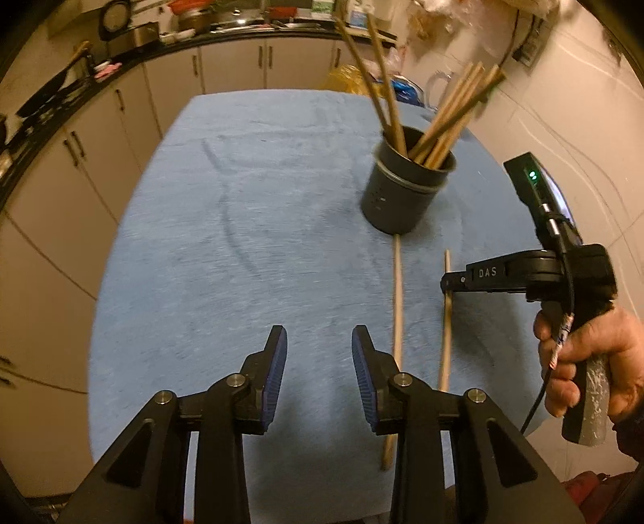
(1) closer one? the surface at (297, 160) / the surface at (503, 396)
Solution: The surface at (503, 396)
(2) the surface at (114, 354) or the surface at (211, 98) nearer to camera
Solution: The surface at (114, 354)
(3) Need to know the nearer one: the surface at (254, 445) or the surface at (195, 357).
Solution: The surface at (254, 445)
(4) If I drew a straight line from the surface at (503, 396) to the surface at (297, 430), how long would it be?
Solution: 0.219 metres
(5) What's the camera's distance to the surface at (297, 430)?
Solution: 0.163 metres
(6) Could you tell me how far apart the surface at (211, 98) and the surface at (254, 445) really are?
Solution: 0.604 metres
